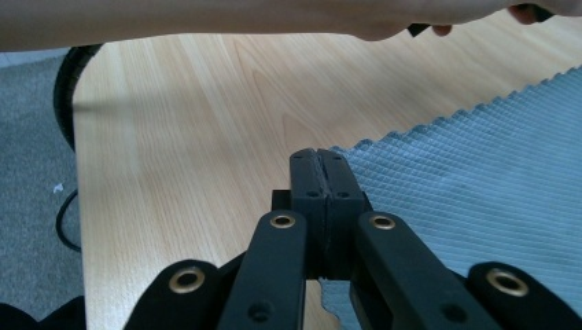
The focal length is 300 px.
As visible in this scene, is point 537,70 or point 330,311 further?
point 537,70

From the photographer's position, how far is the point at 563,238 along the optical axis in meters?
0.169

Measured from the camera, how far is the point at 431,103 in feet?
0.772

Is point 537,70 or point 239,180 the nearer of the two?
point 239,180

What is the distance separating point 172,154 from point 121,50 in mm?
136

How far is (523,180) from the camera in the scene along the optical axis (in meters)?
0.186

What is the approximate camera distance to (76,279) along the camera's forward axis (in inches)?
29.36

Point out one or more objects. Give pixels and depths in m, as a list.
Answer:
- cloth (479, 200): 0.177 m

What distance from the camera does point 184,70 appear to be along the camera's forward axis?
0.248 m

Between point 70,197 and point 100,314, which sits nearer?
point 100,314

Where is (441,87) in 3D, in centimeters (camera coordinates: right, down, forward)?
(12.7, -6.6, 24.9)

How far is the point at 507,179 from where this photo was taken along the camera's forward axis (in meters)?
0.186

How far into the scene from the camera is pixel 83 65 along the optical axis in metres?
0.208

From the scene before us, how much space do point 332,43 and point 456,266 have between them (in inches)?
8.54

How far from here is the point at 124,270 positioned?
14.9 centimetres

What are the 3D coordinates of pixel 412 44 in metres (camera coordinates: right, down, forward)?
(0.119, -0.117, 0.287)

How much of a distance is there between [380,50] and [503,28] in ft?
0.489

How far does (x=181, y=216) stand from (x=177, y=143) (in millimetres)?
56
